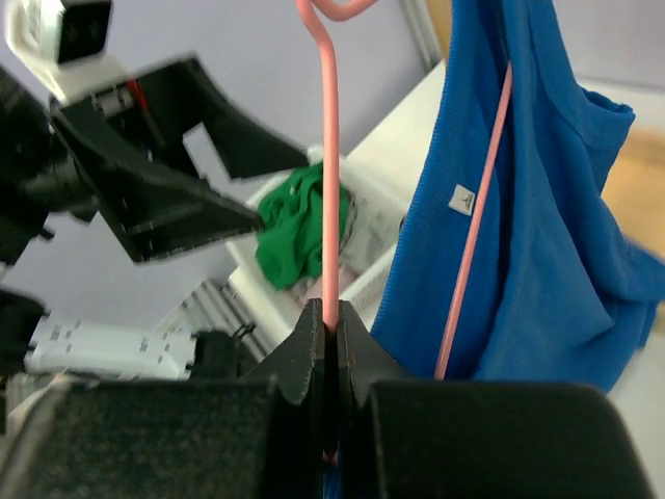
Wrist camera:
Operator: Say which is more distant from the camera: pixel (191, 77) or pixel (477, 181). Tell me briefly.
Robot: Farther: pixel (191, 77)
Operator: Now determine: pixel (99, 218) or pixel (142, 120), which is farther from the camera? Tell me briefly.
Robot: Pixel (99, 218) lies farther out.
Operator: Would you say pixel (424, 134) is behind pixel (182, 48), depth-wise, from the camera's view? True or false?
Robot: true
